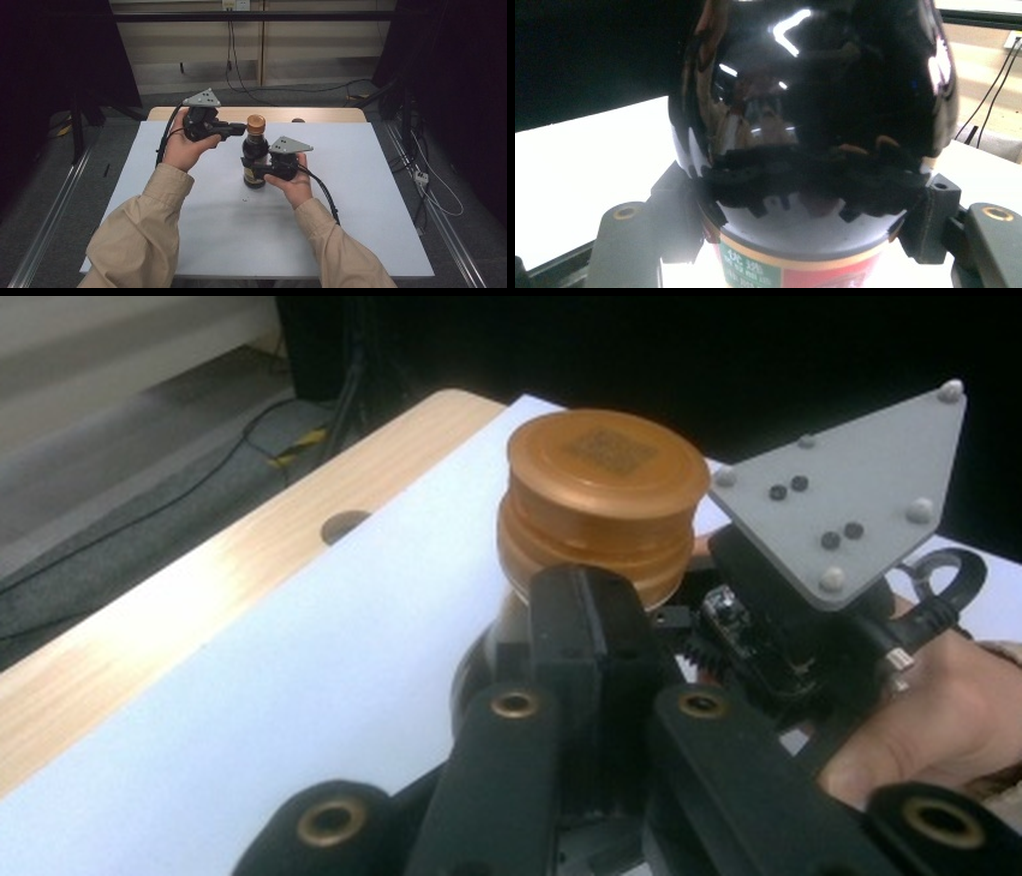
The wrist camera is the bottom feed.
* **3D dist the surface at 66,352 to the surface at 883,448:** 162.2 centimeters
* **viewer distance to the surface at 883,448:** 15.4 centimeters
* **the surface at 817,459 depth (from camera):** 15.6 centimeters
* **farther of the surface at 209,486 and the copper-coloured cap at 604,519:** The surface at 209,486
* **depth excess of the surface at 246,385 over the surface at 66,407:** 59.5 centimeters
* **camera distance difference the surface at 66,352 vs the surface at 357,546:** 82.1 centimeters
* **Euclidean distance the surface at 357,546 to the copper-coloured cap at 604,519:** 37.0 centimeters
